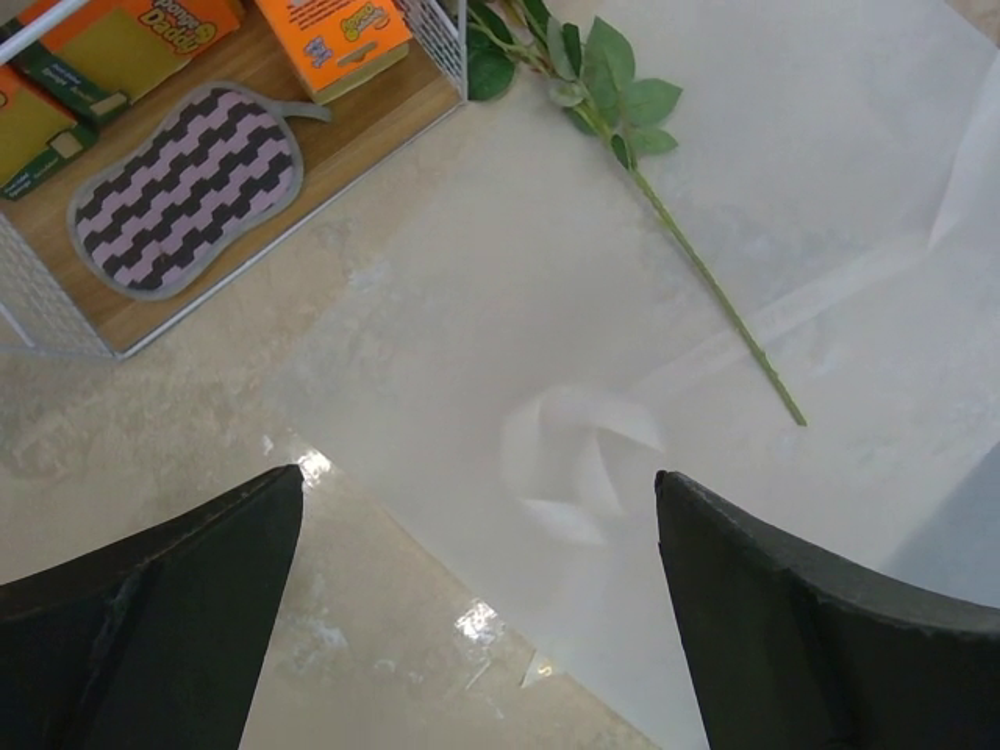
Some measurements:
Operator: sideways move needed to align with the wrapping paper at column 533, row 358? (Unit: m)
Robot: Right 0.026 meters
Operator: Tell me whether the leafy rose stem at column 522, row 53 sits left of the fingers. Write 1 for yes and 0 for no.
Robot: 0
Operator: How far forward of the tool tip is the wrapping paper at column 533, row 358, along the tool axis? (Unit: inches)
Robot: 8.7 inches
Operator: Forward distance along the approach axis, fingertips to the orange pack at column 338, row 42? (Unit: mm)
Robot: 315 millimeters
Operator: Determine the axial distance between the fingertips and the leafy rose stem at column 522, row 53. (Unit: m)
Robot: 0.363 meters
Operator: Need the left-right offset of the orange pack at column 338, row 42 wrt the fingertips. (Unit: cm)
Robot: Left 9.4 centimeters
